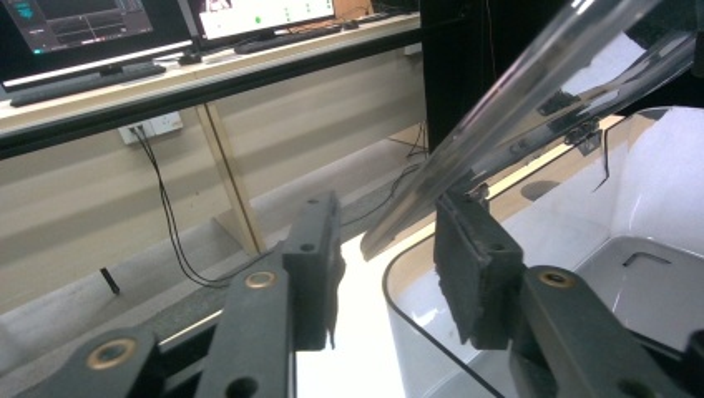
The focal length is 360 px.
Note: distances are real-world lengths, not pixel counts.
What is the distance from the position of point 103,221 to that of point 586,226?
1255 mm

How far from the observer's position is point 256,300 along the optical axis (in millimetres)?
66

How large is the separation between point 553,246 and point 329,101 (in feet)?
4.27

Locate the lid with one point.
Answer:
(532, 92)

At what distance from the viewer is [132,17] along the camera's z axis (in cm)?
125.5

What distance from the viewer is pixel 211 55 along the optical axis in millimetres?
1374

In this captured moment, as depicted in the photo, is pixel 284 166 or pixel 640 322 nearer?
pixel 640 322

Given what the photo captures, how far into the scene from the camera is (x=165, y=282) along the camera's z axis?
1.42 meters

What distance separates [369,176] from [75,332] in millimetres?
1379

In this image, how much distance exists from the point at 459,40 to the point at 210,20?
93.9 cm

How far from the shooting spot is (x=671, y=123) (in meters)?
0.22

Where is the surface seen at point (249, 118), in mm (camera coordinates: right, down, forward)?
(-367, -289, 1285)

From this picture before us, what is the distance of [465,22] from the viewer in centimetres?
121.8

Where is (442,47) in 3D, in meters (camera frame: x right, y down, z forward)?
(0.308, -0.523, 1.233)

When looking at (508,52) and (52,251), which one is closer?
(52,251)

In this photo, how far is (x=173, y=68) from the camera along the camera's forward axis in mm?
1241

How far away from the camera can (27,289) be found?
104.2cm

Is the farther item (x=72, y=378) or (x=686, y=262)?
(x=686, y=262)
